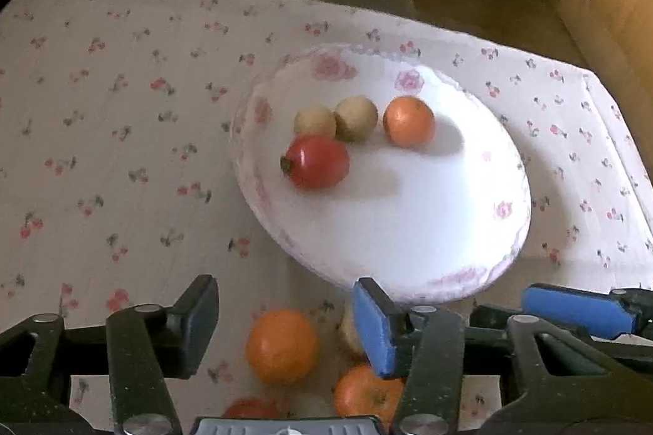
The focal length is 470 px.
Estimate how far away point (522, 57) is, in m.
0.398
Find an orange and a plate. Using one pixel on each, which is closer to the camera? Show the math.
Orange: at (281, 351), depth ≈ 19.3 cm
Plate: at (434, 221), depth ≈ 27.3 cm
Depths: 19.3 < 27.3
Closer to the camera: orange
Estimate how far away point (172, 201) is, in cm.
25.5
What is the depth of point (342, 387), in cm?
19.7
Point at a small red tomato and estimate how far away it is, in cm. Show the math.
Location: (315, 162)
Edges: (280, 162), (349, 162)
Span in pixels = 349 - 280 = 69 px
Real span ≈ 3.9 cm
Depth = focal length · real span / span in pixels = 470 · 3.9 / 69 = 26.6 cm
